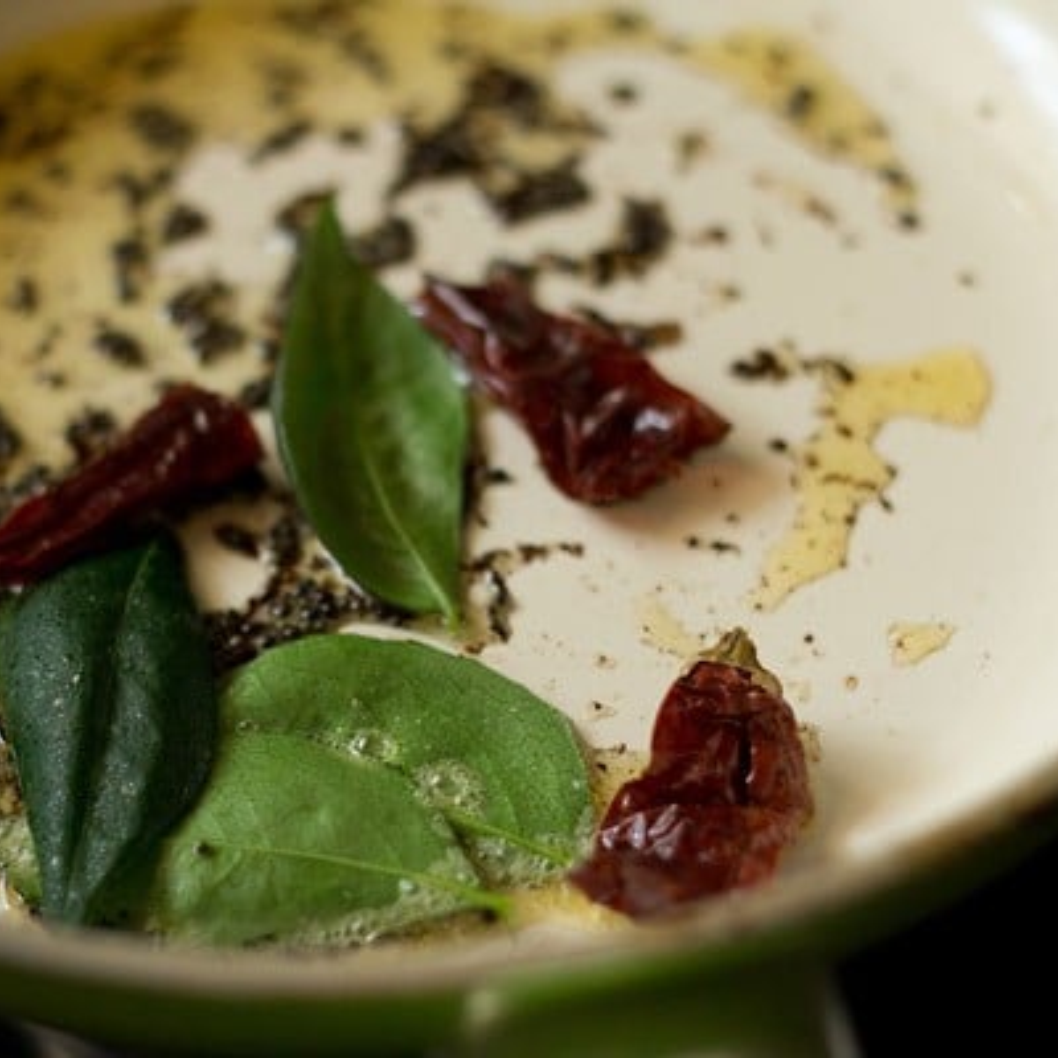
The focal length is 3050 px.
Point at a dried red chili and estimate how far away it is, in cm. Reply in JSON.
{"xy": [572, 390], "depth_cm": 26.2}
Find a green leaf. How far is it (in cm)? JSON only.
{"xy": [371, 432], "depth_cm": 26.0}
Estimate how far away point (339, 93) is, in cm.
30.1
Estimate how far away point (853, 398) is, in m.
0.267
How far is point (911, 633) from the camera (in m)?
0.248
